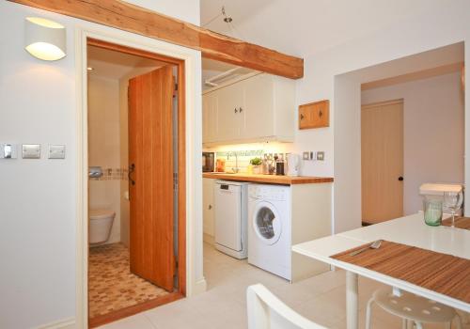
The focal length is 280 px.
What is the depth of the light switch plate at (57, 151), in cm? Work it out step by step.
Edges: (48, 151), (65, 151)
Physical size: about 10.6 cm
Size in pixels = 65 - 48 = 17 px
Distance from the camera = focal length * physical size / size in pixels = 280 * 10.6 / 17 = 174.6 cm
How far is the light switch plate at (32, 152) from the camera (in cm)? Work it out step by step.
Edges: (21, 151), (40, 151)
Physical size: about 11.5 cm
Size in pixels = 40 - 21 = 19 px
Distance from the camera = focal length * physical size / size in pixels = 280 * 11.5 / 19 = 169.5 cm
